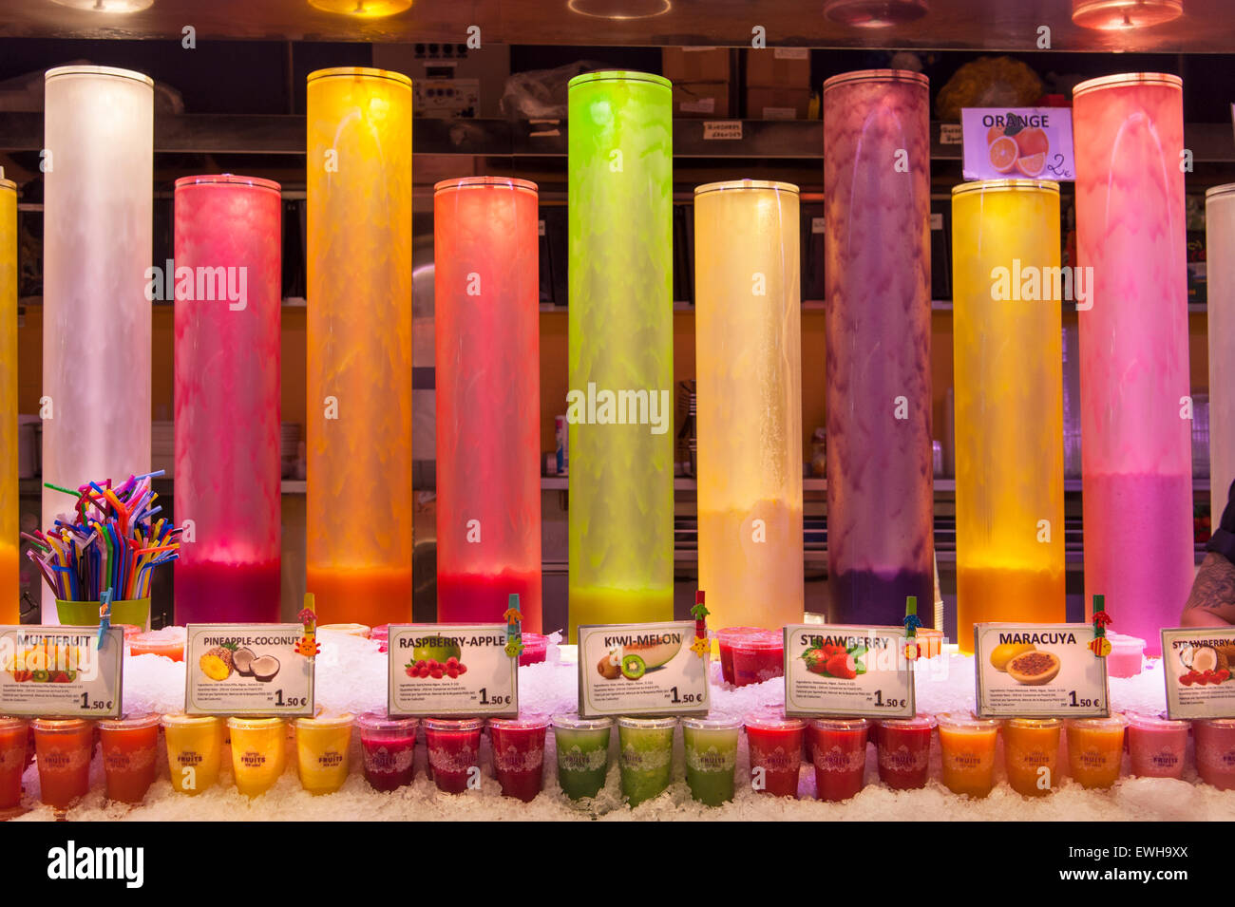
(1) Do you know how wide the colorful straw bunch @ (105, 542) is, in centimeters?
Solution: I'd estimate 20.6 centimeters.
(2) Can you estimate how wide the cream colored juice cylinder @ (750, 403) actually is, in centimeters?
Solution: About 15.5 centimeters, judging by the image.
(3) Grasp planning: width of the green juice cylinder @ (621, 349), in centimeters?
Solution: Somewhere near 15.0 centimeters.
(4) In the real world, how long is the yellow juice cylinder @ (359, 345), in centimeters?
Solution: Maybe 85.7 centimeters.
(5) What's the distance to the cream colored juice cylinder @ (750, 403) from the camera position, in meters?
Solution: 2.646 meters.
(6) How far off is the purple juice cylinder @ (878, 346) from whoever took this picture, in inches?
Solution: The purple juice cylinder @ (878, 346) sits about 102.8 inches away.
